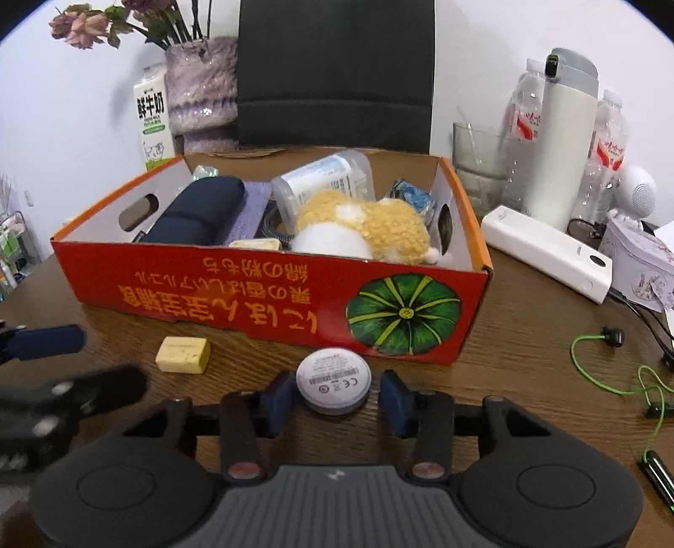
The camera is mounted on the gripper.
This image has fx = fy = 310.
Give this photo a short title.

Robot gripper at a cluttered table

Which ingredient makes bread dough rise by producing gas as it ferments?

Yeast

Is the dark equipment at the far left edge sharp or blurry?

Blurry

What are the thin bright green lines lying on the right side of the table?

Earphone cables

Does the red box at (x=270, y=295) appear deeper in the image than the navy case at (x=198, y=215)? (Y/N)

N

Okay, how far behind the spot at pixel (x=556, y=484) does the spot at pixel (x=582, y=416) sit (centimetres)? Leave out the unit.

10.3

